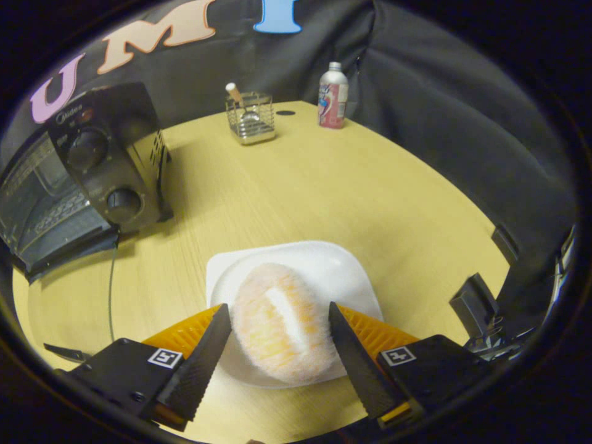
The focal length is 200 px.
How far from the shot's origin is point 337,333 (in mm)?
113

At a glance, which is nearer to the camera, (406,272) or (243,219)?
(406,272)

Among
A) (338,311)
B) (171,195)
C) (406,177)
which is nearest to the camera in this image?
(338,311)

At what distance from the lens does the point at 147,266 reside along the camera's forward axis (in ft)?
0.555

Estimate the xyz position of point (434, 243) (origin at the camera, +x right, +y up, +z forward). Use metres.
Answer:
(0.176, -0.028, 0.212)

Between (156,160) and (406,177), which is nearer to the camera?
(156,160)

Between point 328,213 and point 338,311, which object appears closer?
point 338,311

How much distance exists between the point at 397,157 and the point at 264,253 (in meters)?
0.336

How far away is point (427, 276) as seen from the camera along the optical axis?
7.14 inches

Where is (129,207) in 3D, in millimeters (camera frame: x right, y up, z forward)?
(-157, 18, 143)

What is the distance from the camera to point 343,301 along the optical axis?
0.510 ft

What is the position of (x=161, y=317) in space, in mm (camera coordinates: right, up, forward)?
(-122, -99, 135)

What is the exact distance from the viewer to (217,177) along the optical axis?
27.6 centimetres

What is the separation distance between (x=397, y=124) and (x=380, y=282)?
2.467ft

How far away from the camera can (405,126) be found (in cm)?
60.8

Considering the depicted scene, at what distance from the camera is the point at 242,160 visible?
0.310 meters

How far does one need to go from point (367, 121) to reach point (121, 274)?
961mm

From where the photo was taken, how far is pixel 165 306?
0.143 m

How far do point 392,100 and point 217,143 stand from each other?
0.674 m

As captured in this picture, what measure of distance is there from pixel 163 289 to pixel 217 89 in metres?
0.636

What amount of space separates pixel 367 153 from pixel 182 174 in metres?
0.330

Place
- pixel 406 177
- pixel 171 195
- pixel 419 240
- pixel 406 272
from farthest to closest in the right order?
pixel 406 177 → pixel 171 195 → pixel 419 240 → pixel 406 272

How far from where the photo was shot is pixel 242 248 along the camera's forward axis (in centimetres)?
19.7
